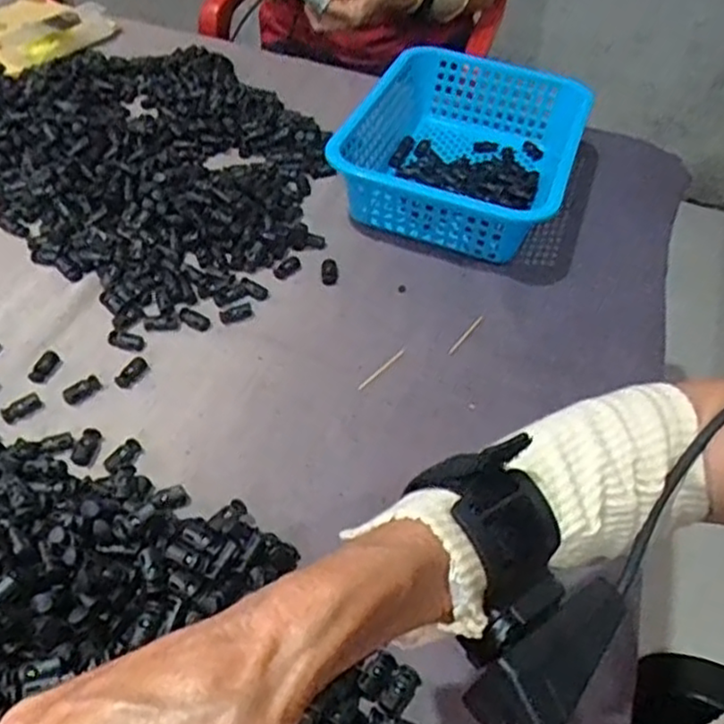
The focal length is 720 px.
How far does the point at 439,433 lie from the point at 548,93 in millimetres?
490

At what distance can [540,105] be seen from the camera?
2.757 feet

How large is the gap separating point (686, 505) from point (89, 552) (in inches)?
13.01

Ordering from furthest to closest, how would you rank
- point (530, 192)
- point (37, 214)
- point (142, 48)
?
point (142, 48) → point (530, 192) → point (37, 214)

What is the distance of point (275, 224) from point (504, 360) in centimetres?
25.4

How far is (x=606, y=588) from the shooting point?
0.29m

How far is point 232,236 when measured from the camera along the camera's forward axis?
667 millimetres

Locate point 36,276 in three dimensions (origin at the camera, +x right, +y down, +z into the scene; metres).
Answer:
(-0.287, -0.075, 0.632)

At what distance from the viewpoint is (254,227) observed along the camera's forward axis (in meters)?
0.67

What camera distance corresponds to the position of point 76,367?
561 mm

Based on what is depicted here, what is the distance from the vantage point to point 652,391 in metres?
0.32

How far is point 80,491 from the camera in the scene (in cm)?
46.6

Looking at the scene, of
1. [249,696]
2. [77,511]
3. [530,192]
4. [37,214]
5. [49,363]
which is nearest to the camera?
[249,696]

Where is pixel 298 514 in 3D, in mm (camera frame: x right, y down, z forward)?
(-44, 105, 492)

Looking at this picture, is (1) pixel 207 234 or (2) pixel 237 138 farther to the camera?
(2) pixel 237 138

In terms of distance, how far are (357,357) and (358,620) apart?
0.40 m

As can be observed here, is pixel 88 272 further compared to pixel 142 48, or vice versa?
pixel 142 48

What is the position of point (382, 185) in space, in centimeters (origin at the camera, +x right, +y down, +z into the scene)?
(1.9, -16.5, 66.8)

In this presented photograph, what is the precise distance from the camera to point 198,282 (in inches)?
25.02

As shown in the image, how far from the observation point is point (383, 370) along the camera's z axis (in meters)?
0.60

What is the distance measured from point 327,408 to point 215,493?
11.2 centimetres

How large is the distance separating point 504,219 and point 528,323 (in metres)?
0.10

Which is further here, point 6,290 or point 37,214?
point 37,214
